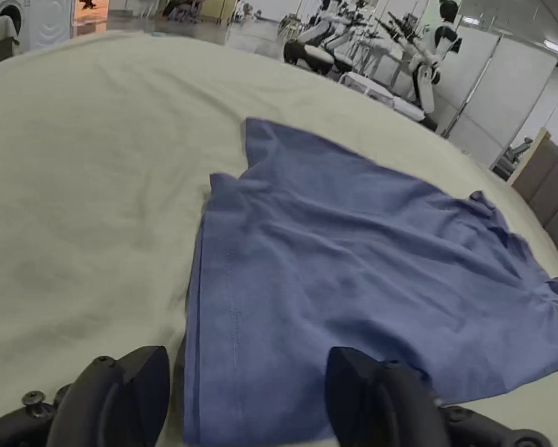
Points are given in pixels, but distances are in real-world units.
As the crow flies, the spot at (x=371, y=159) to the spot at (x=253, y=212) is 26.0cm.
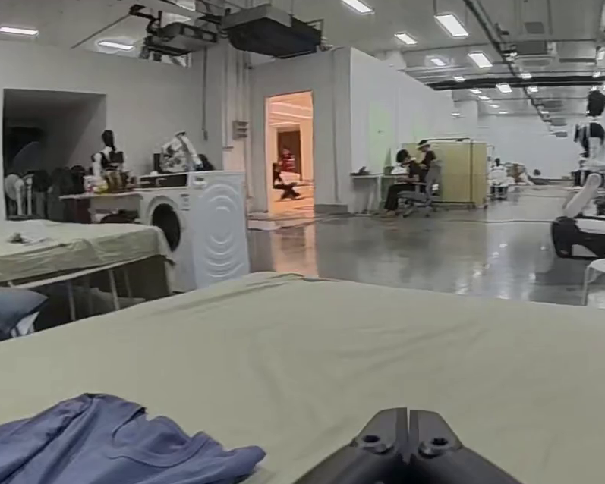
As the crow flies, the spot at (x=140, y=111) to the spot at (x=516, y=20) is 769.7cm.
